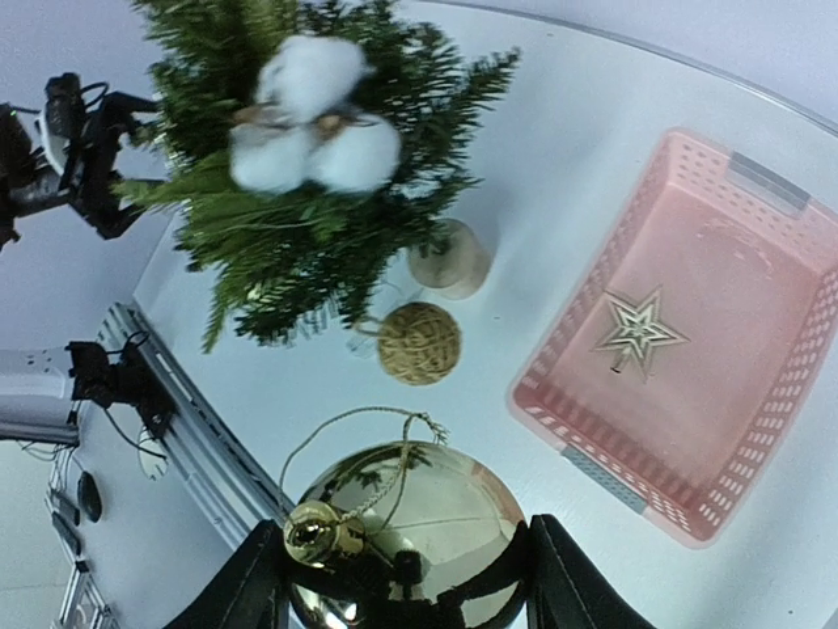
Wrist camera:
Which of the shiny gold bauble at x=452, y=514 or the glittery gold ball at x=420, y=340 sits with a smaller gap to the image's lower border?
the shiny gold bauble
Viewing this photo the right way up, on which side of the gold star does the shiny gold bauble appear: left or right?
left
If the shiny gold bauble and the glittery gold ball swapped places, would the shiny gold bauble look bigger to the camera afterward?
no
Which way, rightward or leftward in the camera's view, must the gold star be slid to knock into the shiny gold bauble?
leftward
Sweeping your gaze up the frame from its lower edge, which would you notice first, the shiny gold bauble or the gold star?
the shiny gold bauble
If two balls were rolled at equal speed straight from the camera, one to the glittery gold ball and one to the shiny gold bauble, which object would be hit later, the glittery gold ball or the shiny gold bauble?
the glittery gold ball
